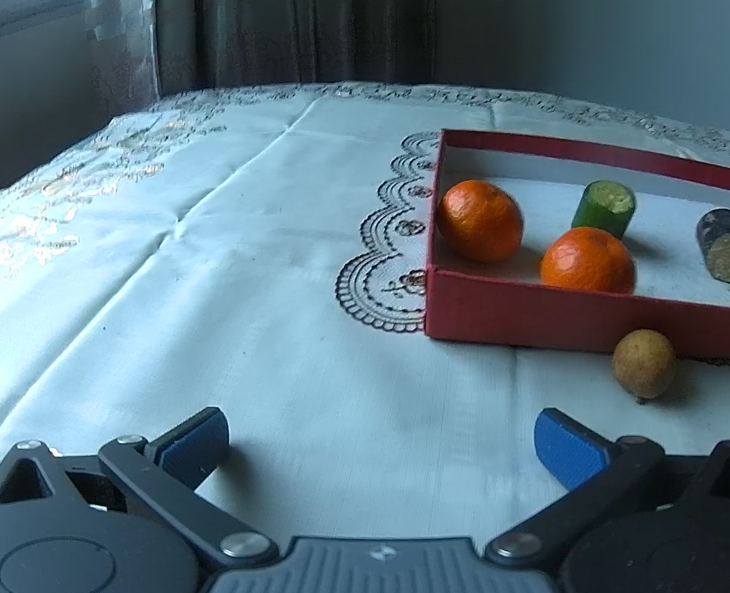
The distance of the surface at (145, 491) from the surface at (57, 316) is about 180 mm.
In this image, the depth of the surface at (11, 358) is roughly 179 mm.
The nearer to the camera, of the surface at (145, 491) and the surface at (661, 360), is the surface at (145, 491).
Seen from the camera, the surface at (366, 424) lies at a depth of 157 mm.
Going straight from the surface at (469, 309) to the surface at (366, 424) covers 59 mm.
